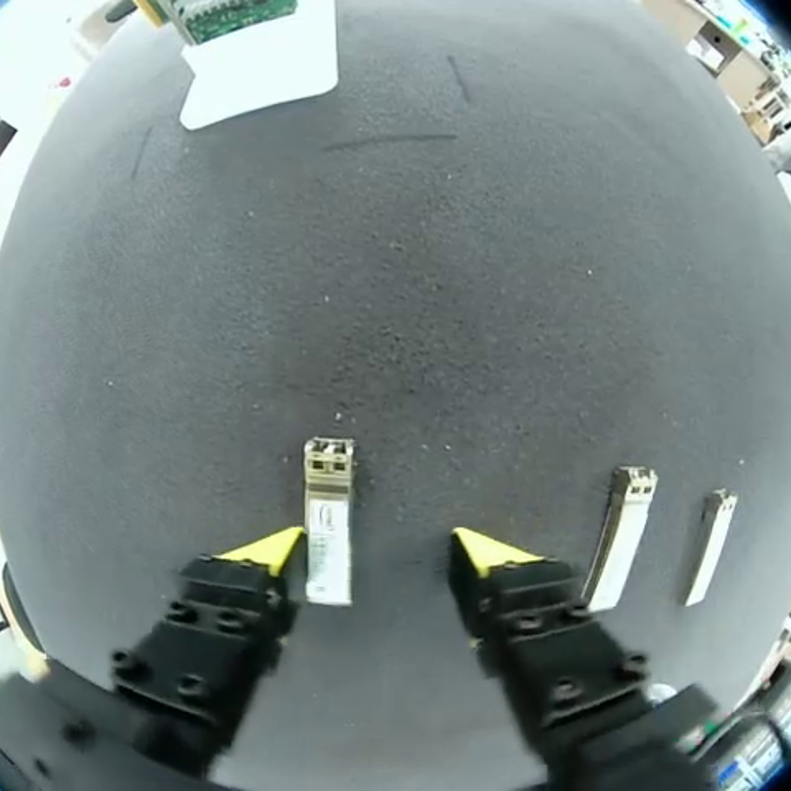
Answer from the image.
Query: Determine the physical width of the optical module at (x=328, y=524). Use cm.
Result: 1.4 cm
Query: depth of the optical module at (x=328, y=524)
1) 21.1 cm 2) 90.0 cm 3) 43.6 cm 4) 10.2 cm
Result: 4)
